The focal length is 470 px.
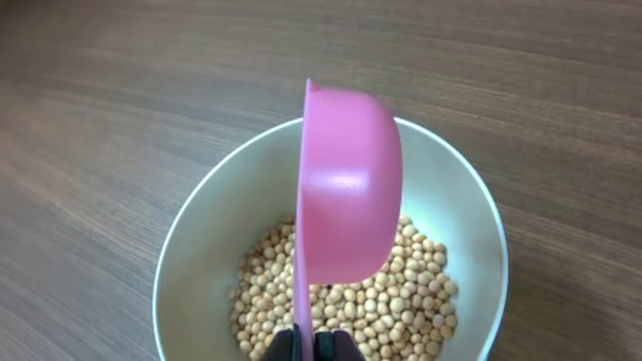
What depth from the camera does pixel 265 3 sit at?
0.511 metres

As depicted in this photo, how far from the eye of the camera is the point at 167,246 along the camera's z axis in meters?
0.243

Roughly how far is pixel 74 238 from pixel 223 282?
218 mm

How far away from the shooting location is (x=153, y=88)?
0.494m

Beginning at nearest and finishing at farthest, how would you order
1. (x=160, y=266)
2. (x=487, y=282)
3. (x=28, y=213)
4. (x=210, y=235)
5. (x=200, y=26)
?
1. (x=487, y=282)
2. (x=160, y=266)
3. (x=210, y=235)
4. (x=28, y=213)
5. (x=200, y=26)

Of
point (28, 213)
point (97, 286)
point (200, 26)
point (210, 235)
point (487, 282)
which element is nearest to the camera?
point (487, 282)

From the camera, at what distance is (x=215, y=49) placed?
49.6cm

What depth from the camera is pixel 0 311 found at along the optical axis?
0.395 m

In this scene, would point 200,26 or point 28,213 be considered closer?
point 28,213

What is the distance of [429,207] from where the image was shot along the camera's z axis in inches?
10.17

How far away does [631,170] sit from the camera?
292mm

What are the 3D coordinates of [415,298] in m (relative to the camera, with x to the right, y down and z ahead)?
(0.049, 0.062, 0.244)

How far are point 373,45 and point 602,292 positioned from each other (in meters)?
0.269

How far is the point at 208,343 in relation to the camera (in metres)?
0.243

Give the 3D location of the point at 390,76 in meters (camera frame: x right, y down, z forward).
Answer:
(0.059, -0.088, 0.396)

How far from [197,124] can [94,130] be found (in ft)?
0.433

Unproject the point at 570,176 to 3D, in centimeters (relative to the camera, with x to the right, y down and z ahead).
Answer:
(16.2, -0.3, 30.3)

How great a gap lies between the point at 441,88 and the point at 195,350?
26.6 cm

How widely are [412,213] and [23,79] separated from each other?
56.2 centimetres

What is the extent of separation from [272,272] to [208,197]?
58 mm

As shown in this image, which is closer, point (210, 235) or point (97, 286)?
point (210, 235)

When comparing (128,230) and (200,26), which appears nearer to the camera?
(128,230)

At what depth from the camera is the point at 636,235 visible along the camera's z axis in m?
0.272
